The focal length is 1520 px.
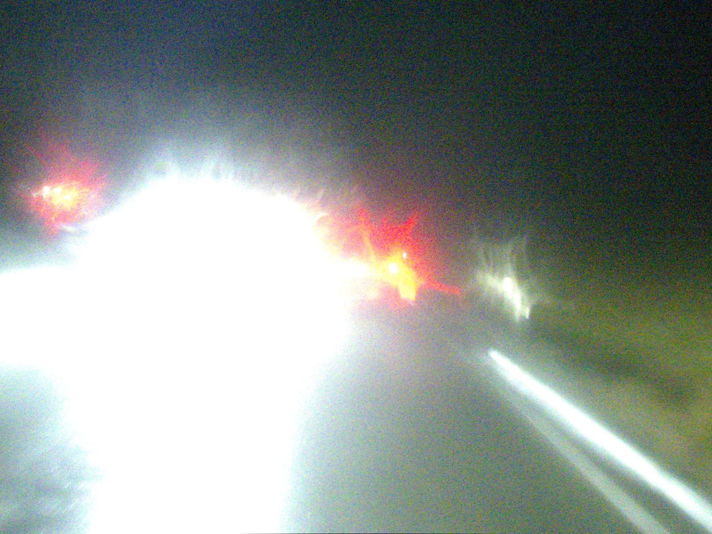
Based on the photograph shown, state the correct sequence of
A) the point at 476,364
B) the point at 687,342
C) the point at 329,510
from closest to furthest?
1. the point at 329,510
2. the point at 687,342
3. the point at 476,364

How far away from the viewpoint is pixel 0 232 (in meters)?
44.5

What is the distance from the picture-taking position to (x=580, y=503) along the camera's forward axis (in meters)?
8.89

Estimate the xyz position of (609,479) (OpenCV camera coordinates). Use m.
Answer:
(1.60, 1.34, 9.65)

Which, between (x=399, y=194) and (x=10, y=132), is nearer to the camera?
(x=399, y=194)

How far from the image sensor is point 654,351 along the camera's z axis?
17127 mm

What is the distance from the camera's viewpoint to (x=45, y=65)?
168ft

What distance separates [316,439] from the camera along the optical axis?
1170 centimetres

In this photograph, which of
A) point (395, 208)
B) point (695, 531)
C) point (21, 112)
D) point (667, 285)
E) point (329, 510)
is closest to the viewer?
point (695, 531)

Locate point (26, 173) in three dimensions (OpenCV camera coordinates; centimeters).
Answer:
(-936, -264, 4329)

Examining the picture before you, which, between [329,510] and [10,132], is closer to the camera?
[329,510]

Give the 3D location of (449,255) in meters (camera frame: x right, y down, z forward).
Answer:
(1.65, -0.20, 26.76)

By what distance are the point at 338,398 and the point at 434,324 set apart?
39.7ft

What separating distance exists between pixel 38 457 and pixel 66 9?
35.9 meters

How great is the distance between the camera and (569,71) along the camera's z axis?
48.1m

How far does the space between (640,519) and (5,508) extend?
3.49 meters

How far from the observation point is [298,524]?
327 inches

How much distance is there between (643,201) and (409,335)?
7.75 m

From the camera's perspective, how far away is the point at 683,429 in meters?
10.3

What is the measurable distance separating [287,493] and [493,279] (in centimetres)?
1469

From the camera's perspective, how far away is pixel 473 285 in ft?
77.9

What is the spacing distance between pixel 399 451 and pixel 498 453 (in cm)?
77

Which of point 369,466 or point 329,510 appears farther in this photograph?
point 369,466
